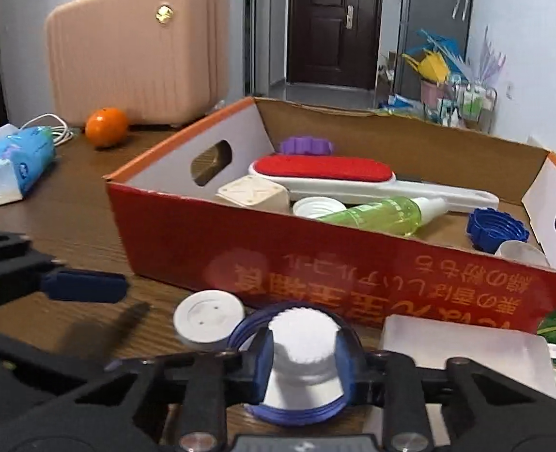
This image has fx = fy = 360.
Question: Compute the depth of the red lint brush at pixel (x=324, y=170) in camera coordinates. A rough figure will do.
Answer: 12 inches.

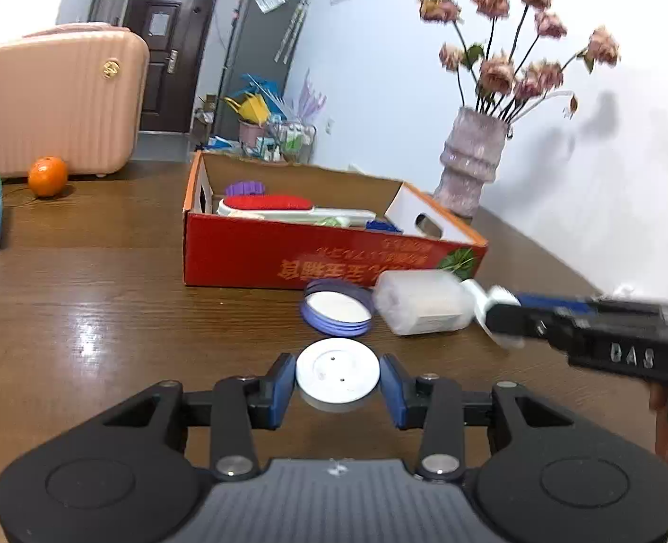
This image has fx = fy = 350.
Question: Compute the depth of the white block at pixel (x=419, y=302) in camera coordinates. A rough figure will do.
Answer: 12 inches.

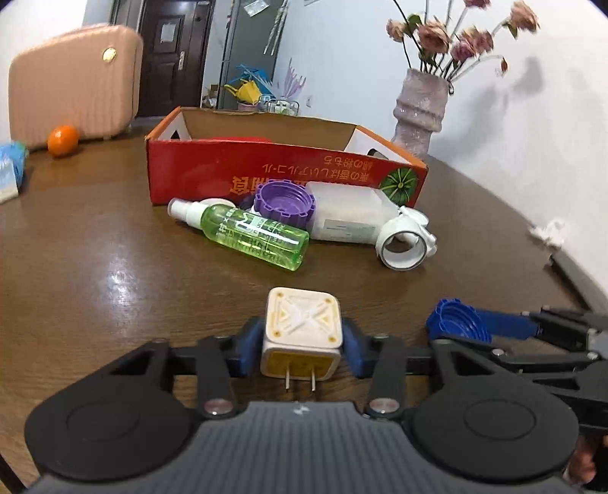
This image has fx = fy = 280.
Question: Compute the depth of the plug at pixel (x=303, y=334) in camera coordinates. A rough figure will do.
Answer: 5 inches.

